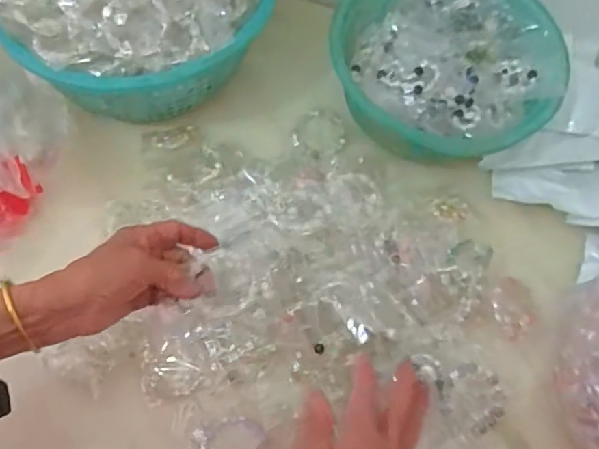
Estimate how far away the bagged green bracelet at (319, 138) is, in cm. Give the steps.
Endpoints: (292, 134), (347, 134)
Real span ≈ 6.3 cm
Apparent span = 347 - 292 = 55 px
Focal length ≈ 520 px
Distance = focal length * real span / apparent span = 520 * 6.3 / 55 = 59.6 cm
